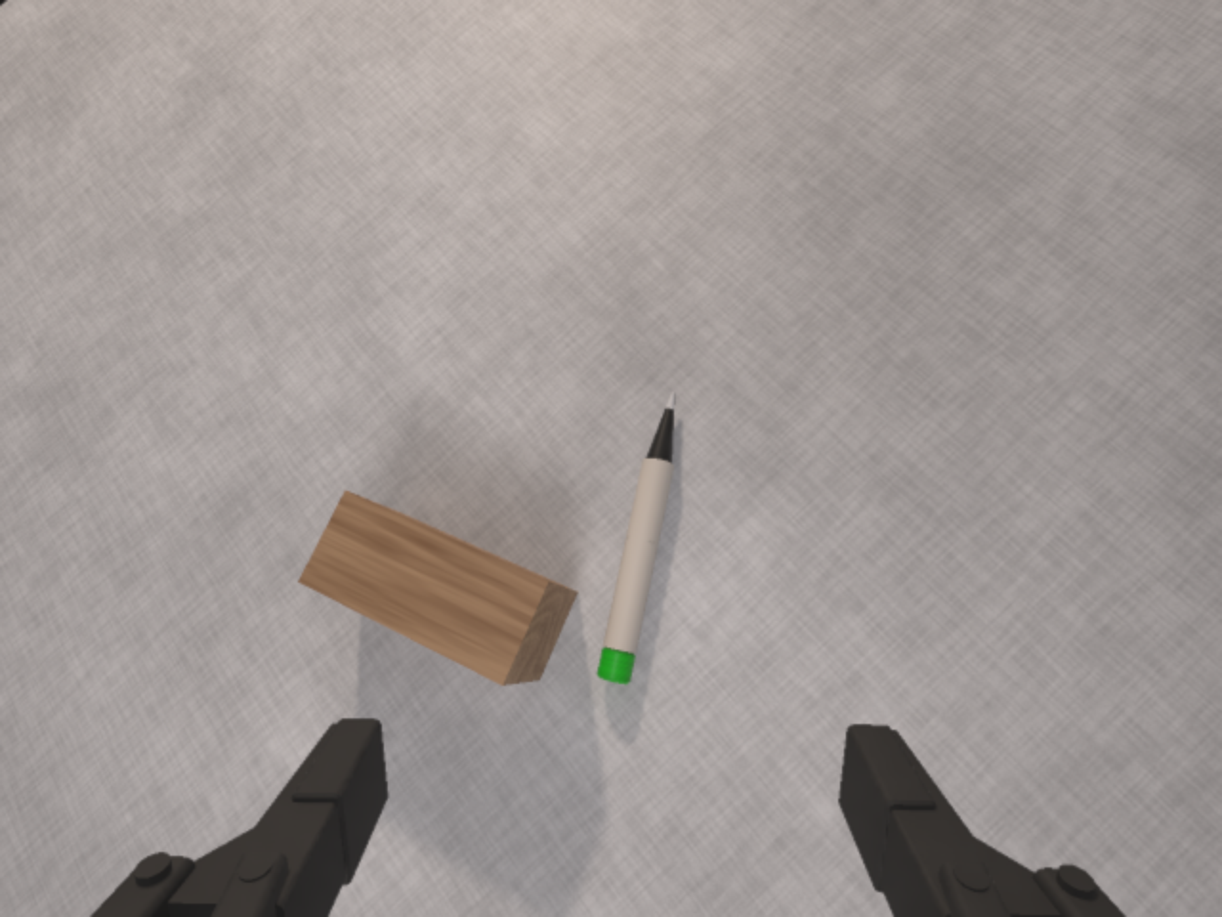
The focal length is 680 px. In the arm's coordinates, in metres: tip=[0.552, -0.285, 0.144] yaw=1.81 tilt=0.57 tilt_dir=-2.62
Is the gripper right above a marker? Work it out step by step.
Marker: at (638, 554)
Spot straight below the gripper: (666, 715)
Offset right in the picture ≈ -0.007 m
Offset up in the picture ≈ 0.054 m
Picture right, in the arm's axes = (cos(yaw), sin(yaw)) = (cos(1.81), sin(1.81)) = (-0.237, 0.972)
Picture up, in the arm's axes = (-sin(yaw), cos(yaw)) = (-0.972, -0.237)
Move = offset right × picture right + offset up × picture up = -0.007 × (-0.237, 0.972) + 0.054 × (-0.972, -0.237) = (-0.051, -0.020) m
New position = tip + move = (0.552, -0.285) + (-0.051, -0.020) = (0.501, -0.305) m
Length of the move = √((-0.051)² + (-0.020)²) = 0.055 m
Lined up (within 0.02 m)? 0.055 ≥ 0.02, so no
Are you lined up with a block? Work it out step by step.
Block: at (440, 591)
Spot straight below the gripper: (666, 715)
Offset right in the picture ≈ -0.068 m
Offset up in the picture ≈ 0.039 m
Picture right, in the arm's axes = (cos(yaw), sin(yaw)) = (cos(1.81), sin(1.81)) = (-0.237, 0.972)
Picture up, in the arm's axes = (-sin(yaw), cos(yaw)) = (-0.972, -0.237)
Move = offset right × picture right + offset up × picture up = -0.068 × (-0.237, 0.972) + 0.039 × (-0.972, -0.237) = (-0.022, -0.075) m
New position = tip + move = (0.552, -0.285) + (-0.022, -0.075) = (0.530, -0.360) m
Length of the move = √((-0.022)² + (-0.075)²) = 0.078 m
Lined up (within 0.02 m)? 0.078 ≥ 0.02, so no
